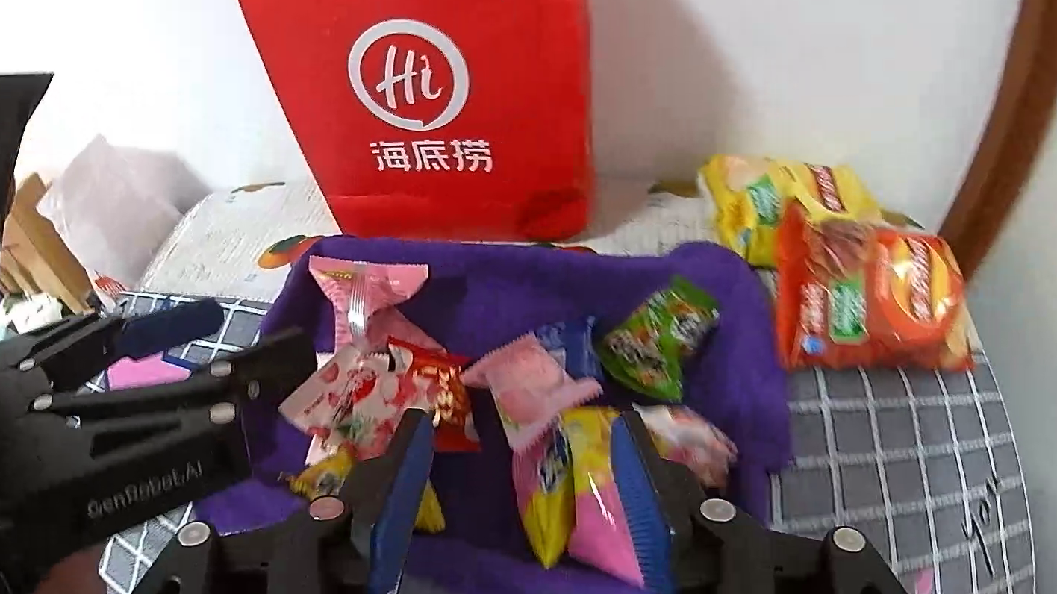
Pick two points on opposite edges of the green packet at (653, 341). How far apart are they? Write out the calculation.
Real size ≈ 7.3 cm
Endpoints: (631, 389), (684, 278)
Size in pixels = sqrt((684 - 631)^2 + (389 - 278)^2) = 123 px
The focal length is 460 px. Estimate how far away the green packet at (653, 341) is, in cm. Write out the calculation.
Depth = focal length * real size / size in pixels = 460 * 7.3 / 123 = 27.3 cm
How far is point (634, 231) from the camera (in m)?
0.38
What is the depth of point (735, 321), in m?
0.27
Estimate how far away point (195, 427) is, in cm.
8.9
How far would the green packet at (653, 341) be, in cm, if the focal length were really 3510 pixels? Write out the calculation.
Depth = focal length * real size / size in pixels = 3510 * 7.3 / 123 = 208.3 cm
